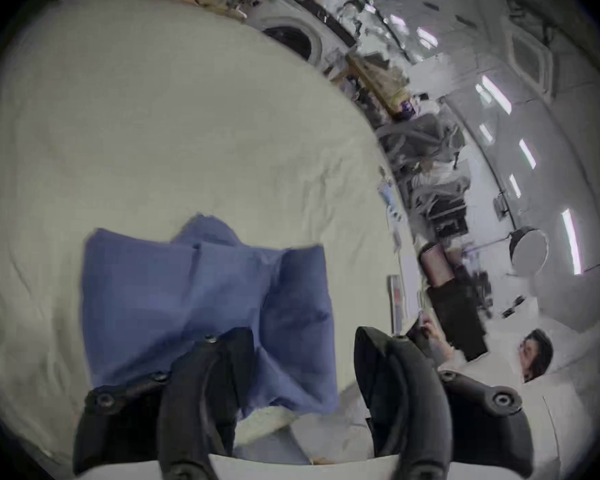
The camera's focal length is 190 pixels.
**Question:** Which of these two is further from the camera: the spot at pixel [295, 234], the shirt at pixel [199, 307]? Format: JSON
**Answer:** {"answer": "spot at pixel [295, 234]"}

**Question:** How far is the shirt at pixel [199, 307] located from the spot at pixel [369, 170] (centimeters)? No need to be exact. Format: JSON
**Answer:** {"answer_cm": 65}

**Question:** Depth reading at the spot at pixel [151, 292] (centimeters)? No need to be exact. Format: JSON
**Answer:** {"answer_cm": 12}

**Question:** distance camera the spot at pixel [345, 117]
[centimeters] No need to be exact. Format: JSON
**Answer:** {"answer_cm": 66}

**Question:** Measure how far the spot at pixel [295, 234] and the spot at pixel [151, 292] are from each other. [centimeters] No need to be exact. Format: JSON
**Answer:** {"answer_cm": 20}

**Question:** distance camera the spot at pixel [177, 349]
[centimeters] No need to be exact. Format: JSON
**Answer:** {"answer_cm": 13}

